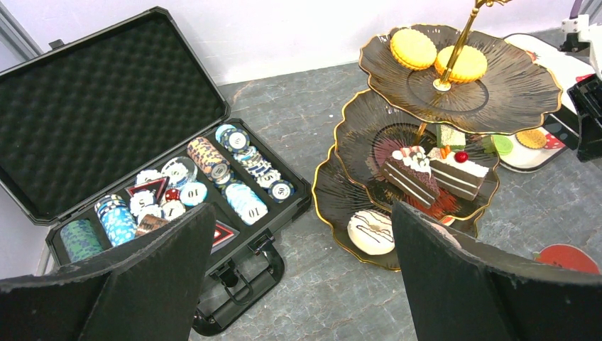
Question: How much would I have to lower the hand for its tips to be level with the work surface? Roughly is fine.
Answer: 30 centimeters

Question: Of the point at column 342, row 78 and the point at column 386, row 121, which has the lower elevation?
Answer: The point at column 342, row 78

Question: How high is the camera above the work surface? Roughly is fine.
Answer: 44 centimeters

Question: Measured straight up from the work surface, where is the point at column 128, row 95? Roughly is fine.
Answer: 11 centimeters

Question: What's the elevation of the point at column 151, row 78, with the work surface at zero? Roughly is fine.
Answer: 12 centimeters

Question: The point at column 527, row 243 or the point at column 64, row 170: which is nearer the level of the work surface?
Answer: The point at column 527, row 243

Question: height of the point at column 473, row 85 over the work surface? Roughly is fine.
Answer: 23 centimeters

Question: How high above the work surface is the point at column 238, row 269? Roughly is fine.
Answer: 2 centimeters

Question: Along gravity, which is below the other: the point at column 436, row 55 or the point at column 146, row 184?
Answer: The point at column 146, row 184

